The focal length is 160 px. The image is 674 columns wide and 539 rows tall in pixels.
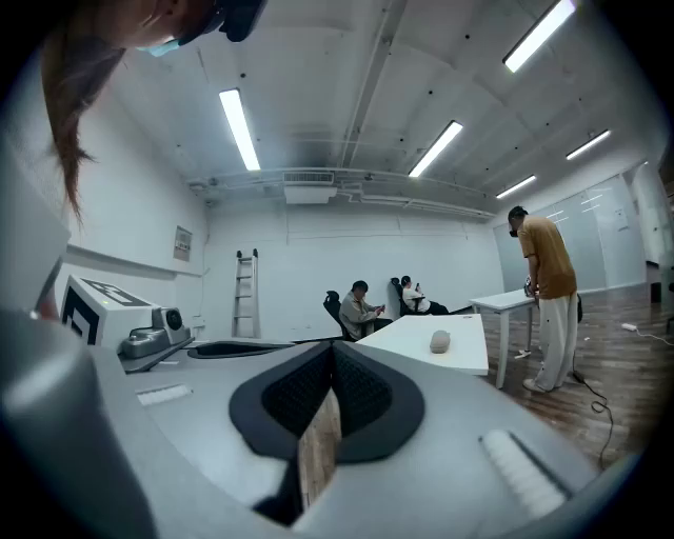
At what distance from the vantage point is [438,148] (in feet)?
5.282

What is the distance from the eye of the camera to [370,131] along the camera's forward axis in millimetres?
2118

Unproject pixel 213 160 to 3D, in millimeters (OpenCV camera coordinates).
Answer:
(-1887, -1623, 1887)

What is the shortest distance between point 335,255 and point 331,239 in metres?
0.324

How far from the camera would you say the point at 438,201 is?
305.1cm

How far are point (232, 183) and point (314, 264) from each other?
82.98 inches

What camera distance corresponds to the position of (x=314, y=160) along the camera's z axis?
2.538 meters

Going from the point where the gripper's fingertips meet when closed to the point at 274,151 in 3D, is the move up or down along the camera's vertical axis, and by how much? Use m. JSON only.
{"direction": "up", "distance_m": 1.892}

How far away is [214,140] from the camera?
1.578 metres

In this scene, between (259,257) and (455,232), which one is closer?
(259,257)

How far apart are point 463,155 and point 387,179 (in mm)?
1923

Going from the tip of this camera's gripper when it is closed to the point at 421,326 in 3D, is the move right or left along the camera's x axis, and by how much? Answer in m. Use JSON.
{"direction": "right", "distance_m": 0.560}

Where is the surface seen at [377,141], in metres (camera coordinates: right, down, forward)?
(0.780, -2.143, 2.341)

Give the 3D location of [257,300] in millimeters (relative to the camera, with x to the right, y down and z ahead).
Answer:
(-1352, 664, 2650)

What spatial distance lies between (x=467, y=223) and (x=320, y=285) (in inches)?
175.66

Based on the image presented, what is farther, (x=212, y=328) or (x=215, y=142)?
(x=212, y=328)

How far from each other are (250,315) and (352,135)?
342.7 cm

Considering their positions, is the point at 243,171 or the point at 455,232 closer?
the point at 243,171

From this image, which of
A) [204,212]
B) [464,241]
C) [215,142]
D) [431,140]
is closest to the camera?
[215,142]

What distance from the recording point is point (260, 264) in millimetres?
2778

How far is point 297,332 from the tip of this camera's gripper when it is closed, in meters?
2.897

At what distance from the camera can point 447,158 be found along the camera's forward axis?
264.5 centimetres

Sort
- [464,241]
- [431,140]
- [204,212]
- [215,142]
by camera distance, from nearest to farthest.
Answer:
[215,142]
[431,140]
[204,212]
[464,241]

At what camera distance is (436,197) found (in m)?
3.319

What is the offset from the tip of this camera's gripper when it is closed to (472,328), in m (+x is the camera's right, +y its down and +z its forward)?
(0.729, 0.287, 0.528)

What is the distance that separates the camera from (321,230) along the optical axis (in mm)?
3069

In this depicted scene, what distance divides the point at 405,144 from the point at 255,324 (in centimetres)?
410.9
